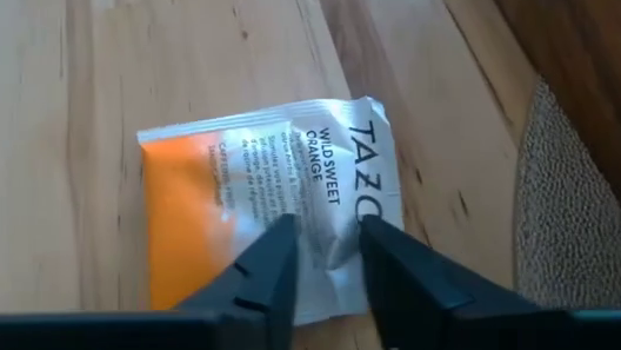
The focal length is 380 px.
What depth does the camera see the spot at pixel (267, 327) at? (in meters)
0.057 m

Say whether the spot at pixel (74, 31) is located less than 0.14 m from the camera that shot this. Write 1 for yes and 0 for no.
1

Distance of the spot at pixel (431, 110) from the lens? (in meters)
0.103 m

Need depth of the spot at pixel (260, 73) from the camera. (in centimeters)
10.6 cm

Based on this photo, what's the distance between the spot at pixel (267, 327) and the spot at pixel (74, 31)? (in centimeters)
10.4 cm

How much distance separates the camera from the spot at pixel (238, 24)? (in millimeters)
110 mm

